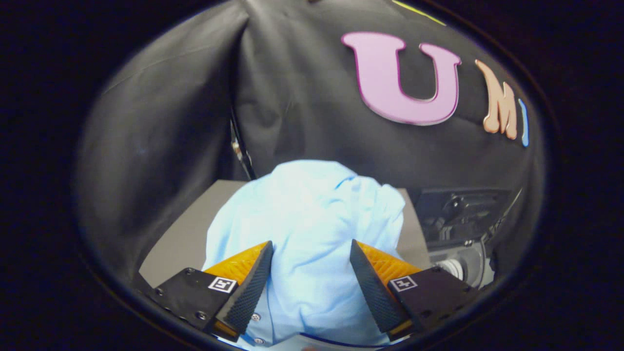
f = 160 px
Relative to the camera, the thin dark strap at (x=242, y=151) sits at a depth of 40.2 centimetres.
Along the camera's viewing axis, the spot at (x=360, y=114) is 35.5 centimetres out.
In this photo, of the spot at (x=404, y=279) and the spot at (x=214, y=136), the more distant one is the spot at (x=214, y=136).
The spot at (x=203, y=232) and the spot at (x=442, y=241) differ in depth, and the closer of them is the spot at (x=203, y=232).
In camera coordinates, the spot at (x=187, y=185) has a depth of 25.4 centimetres.
